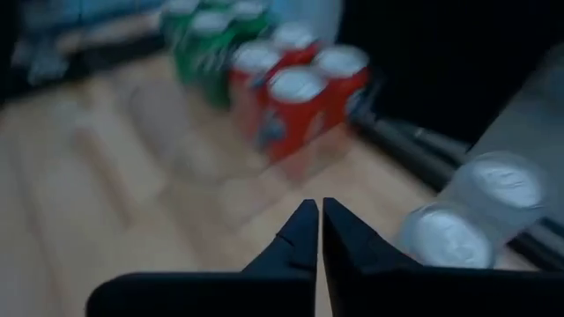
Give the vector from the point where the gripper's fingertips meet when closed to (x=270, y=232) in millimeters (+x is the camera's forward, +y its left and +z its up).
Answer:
(210, 26, -64)

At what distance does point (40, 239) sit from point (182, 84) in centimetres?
30.0

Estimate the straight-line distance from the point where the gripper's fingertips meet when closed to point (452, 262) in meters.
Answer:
0.125

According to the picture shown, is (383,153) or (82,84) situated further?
(82,84)

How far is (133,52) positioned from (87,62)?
81 millimetres

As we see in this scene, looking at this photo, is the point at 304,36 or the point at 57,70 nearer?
the point at 304,36

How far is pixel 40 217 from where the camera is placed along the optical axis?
0.324 metres

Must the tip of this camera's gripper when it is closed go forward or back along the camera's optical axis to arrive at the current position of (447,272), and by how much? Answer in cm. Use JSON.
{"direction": "back", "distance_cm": 7.4}

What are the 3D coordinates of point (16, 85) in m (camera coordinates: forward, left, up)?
(0.458, 0.432, 0.118)

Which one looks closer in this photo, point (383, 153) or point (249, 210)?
point (249, 210)

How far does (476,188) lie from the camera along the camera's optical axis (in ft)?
0.724

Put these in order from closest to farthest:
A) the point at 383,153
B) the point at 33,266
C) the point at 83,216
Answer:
the point at 33,266, the point at 83,216, the point at 383,153

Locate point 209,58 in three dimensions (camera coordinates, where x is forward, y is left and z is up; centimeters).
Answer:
(38.5, 10.1, 13.5)

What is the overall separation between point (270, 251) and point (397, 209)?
31.3cm

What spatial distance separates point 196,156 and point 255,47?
0.529 feet

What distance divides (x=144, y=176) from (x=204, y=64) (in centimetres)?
17.0

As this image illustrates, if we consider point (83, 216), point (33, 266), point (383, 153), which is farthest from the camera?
point (383, 153)

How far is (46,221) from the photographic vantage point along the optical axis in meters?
0.322

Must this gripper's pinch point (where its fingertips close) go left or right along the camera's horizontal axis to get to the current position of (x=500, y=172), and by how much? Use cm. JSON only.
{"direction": "right", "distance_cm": 16.0}

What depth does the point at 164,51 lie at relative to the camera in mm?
566

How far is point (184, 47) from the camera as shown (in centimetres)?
41.0

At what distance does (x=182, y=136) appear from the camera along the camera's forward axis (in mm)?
413

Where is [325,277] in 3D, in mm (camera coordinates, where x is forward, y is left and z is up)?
(87, -13, -36)

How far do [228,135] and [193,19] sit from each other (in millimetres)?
162

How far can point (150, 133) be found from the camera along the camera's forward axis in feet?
1.366

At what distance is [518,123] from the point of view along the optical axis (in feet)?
5.378

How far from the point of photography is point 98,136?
16.09 inches
